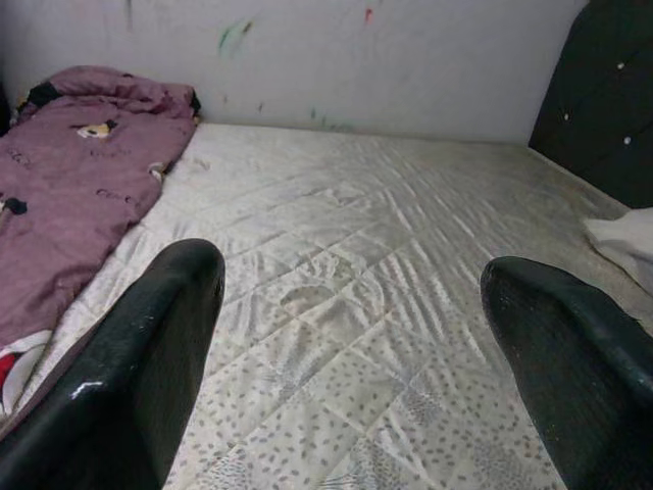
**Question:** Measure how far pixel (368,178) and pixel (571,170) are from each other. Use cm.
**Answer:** 76.2

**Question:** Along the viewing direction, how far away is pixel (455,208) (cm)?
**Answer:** 105.6

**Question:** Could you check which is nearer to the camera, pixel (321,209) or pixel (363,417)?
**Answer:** pixel (363,417)

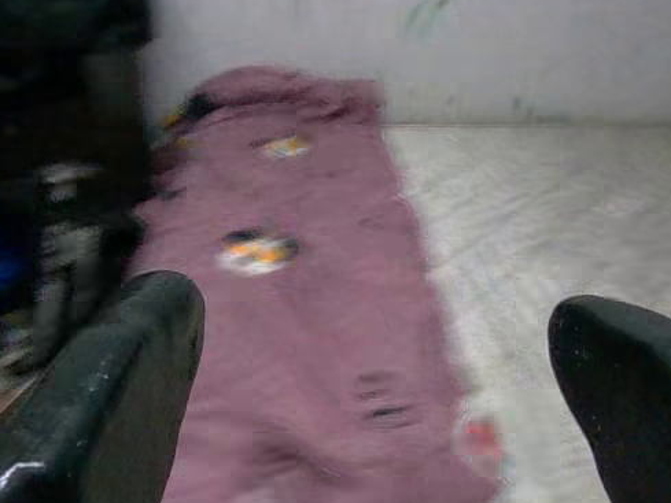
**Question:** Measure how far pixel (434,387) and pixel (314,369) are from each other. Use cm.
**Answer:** 13.3

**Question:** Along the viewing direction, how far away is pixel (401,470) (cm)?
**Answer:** 45.1

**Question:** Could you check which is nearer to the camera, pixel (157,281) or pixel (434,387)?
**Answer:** pixel (157,281)

